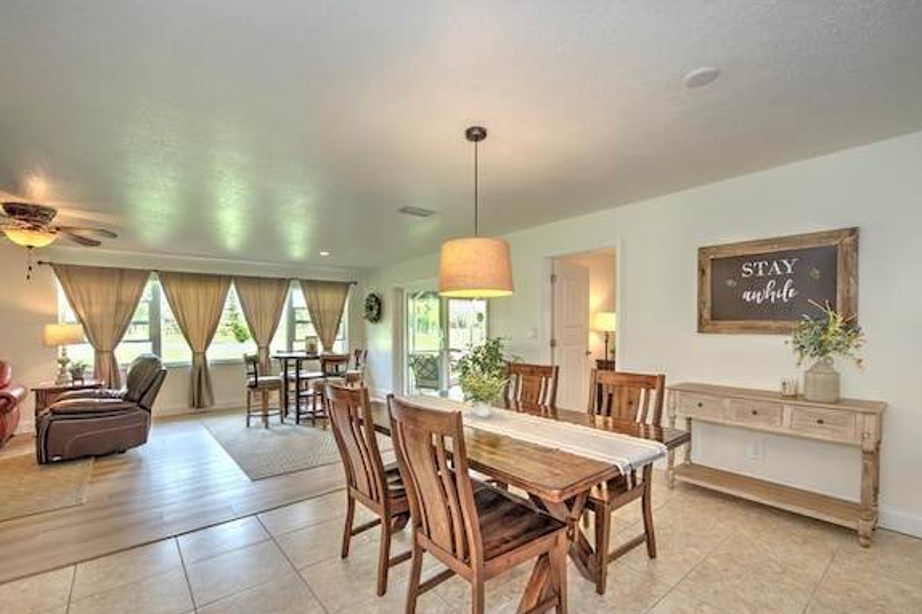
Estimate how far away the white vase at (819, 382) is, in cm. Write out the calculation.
Opposite edges: (823, 356), (823, 402)
Actual size ≈ 28.5 cm
Apparent size = 402 - 356 = 46 px
Focal length ≈ 420 px
Distance = focal length × actual size / apparent size = 420 × 28.5 / 46 = 260.2 cm
